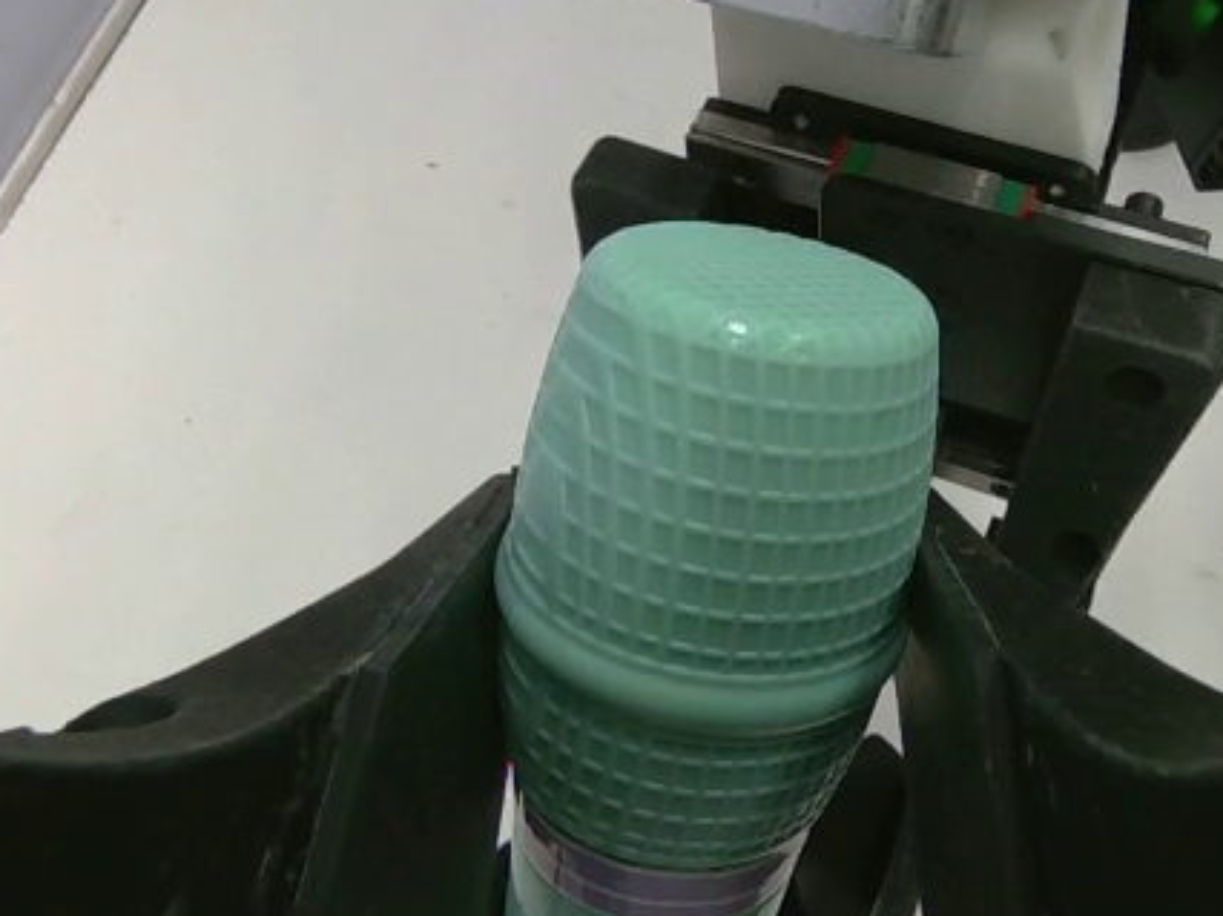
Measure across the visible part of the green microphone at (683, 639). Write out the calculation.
Physical span: about 4.1 cm
Edges: (504, 612), (890, 671)
Span in the image = sqrt((890 - 504)^2 + (671 - 612)^2) = 390 px
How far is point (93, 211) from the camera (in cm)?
57.1
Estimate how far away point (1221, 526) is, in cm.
53.8
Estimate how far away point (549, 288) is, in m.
0.570
